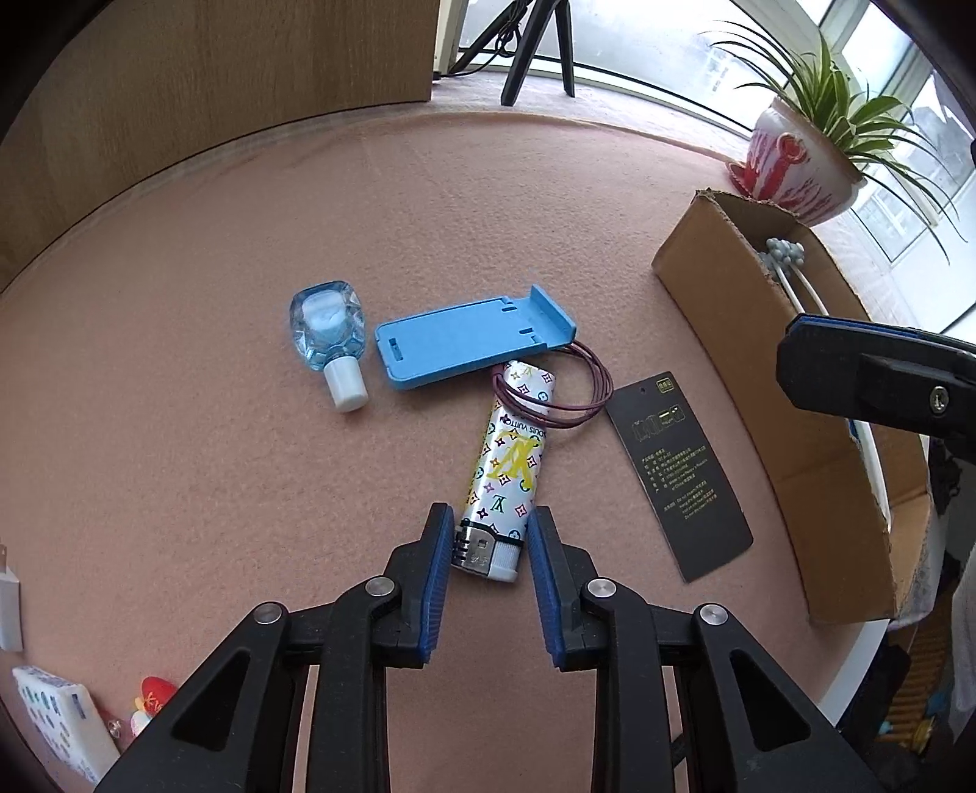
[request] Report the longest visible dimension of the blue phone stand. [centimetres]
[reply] 7.9 cm.
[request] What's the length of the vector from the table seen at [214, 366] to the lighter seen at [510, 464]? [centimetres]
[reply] 13.1 cm.
